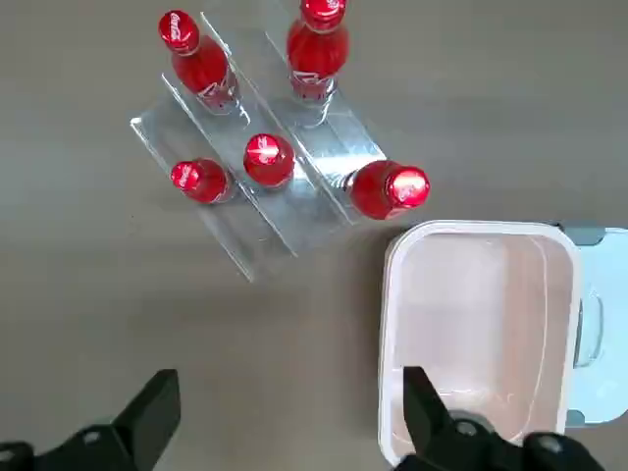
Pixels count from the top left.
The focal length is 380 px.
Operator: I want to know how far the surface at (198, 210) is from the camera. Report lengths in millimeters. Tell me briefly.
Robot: Measured from the camera, the surface at (198, 210) is 572 millimeters away.
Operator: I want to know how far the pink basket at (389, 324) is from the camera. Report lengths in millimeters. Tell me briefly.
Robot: Measured from the camera, the pink basket at (389, 324) is 453 millimeters away.
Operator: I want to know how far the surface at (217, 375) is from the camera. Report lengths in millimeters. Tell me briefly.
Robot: Measured from the camera, the surface at (217, 375) is 603 millimeters away.
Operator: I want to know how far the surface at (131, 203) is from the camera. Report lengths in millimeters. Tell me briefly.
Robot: Measured from the camera, the surface at (131, 203) is 567 millimeters away.
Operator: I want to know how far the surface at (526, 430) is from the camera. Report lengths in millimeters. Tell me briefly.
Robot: Measured from the camera, the surface at (526, 430) is 534 millimeters away.
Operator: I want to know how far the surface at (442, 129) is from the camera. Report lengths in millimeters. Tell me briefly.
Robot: Measured from the camera, the surface at (442, 129) is 568 millimeters away.
